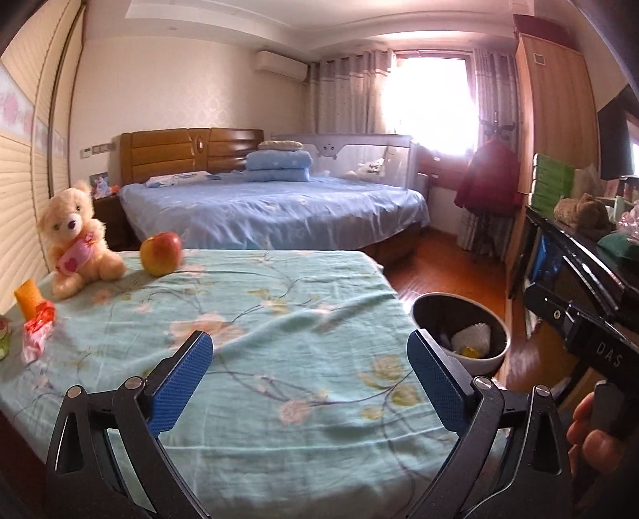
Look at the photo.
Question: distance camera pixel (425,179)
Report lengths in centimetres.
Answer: 214.0 centimetres

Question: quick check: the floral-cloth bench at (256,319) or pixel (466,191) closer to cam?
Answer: the floral-cloth bench at (256,319)

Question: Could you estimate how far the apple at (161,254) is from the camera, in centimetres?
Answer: 40.3 centimetres

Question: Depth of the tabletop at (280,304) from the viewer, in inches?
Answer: 14.5 inches

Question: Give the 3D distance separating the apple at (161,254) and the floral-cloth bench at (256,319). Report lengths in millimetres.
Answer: 235 millimetres

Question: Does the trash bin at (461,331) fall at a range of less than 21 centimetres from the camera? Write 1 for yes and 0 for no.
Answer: 0

